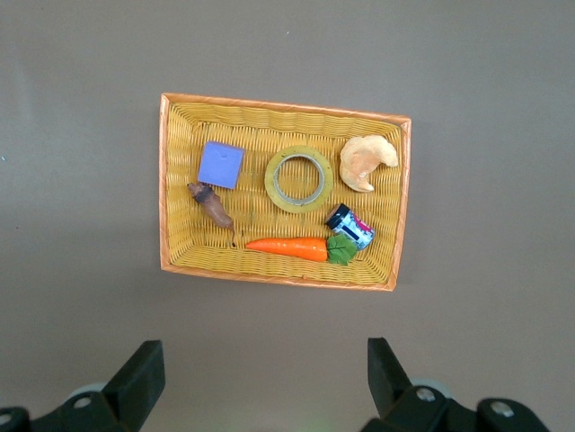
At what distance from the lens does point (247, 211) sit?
2.034ft

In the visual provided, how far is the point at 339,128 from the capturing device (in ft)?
1.874

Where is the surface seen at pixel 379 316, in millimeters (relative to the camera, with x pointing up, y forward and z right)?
(-185, 649, 169)

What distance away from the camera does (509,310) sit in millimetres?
649

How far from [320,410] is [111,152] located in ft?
2.032

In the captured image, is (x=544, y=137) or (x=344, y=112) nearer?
(x=344, y=112)

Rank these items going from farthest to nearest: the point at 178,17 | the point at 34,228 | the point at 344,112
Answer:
1. the point at 34,228
2. the point at 178,17
3. the point at 344,112

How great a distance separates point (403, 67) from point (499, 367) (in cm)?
58.9

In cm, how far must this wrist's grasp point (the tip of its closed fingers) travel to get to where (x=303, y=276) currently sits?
42.5

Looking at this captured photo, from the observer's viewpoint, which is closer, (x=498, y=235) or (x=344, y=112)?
(x=344, y=112)

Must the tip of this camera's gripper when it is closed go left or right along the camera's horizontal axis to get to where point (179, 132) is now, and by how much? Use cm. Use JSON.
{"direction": "left", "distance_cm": 16.9}

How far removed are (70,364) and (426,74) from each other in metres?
0.841

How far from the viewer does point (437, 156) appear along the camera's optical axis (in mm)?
612

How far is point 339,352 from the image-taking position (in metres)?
0.658

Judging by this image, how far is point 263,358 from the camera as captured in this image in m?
0.658

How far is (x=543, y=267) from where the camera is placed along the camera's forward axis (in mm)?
639

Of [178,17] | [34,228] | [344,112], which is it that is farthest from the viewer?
[34,228]

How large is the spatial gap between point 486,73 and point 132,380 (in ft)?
2.257

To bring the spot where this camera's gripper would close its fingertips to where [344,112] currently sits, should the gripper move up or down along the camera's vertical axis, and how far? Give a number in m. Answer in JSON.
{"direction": "up", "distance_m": 0.222}

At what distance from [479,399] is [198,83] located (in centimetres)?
79.2

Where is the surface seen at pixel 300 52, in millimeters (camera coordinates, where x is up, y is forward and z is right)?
(280, 589, 19)

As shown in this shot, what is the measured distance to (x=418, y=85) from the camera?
1.956 ft

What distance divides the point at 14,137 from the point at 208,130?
34.3 cm

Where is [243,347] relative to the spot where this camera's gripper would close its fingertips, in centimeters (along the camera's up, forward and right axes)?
(-18.6, 49.2, -7.7)

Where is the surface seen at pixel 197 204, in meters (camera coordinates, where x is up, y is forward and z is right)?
(0.022, 0.607, -0.161)

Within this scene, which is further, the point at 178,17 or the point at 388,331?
the point at 388,331

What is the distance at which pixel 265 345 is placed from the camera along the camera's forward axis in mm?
655
